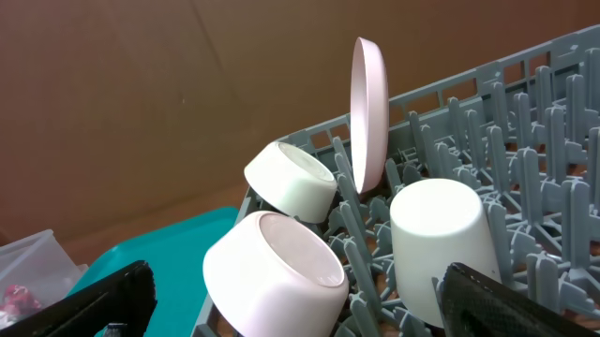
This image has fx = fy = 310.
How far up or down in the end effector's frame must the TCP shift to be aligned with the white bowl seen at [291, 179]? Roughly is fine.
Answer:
3 inches down
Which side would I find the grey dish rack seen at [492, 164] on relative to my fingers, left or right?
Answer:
right
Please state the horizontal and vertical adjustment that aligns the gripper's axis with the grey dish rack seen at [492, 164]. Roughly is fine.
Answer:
8 inches right, 2 inches down
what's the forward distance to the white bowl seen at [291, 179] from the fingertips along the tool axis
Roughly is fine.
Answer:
about 9 inches
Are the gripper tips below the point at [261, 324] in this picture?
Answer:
nope
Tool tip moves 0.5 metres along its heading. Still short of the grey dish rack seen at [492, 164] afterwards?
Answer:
nope
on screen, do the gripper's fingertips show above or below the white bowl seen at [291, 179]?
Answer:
below
